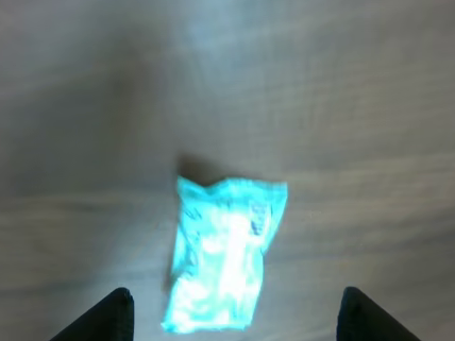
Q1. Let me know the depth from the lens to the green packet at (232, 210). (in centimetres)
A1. 24.8 cm

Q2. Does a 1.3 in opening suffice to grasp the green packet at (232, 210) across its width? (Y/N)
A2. N

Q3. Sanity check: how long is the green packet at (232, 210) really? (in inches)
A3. 4.7 in

